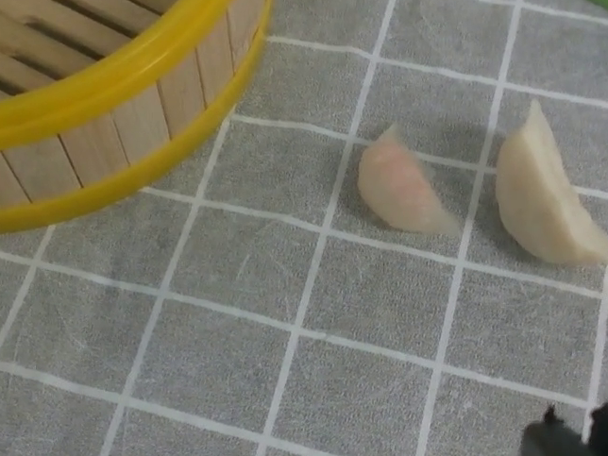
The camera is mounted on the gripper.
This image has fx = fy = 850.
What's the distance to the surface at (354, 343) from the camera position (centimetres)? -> Roughly 29.3 centimetres
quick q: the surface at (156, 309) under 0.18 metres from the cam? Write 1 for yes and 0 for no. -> 0
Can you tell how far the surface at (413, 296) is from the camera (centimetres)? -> Roughly 30.1 centimetres
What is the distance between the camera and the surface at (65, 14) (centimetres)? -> Roughly 32.3 centimetres
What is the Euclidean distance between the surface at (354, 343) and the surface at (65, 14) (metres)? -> Roughly 0.163 metres
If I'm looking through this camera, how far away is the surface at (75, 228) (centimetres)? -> Roughly 31.2 centimetres
